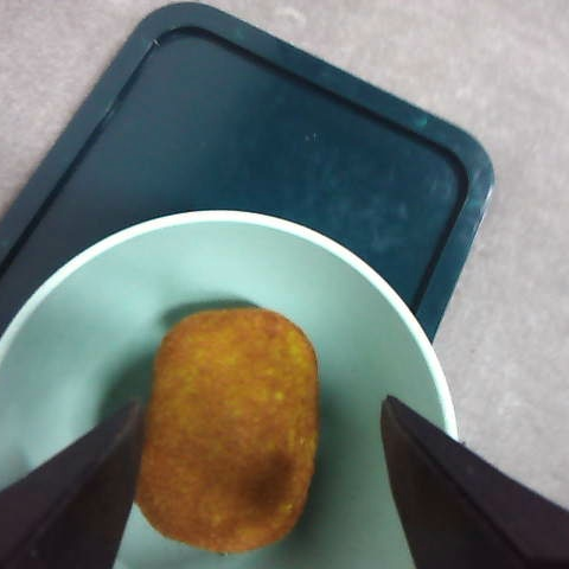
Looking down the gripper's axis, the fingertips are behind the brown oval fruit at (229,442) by 0.016 metres.
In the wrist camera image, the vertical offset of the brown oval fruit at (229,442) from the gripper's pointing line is 0.020 metres down.
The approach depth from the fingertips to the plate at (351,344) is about 0.045 metres.
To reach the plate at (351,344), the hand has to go right.
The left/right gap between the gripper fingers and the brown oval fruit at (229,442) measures 0.011 metres left.
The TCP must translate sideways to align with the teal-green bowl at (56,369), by 0.061 metres left.
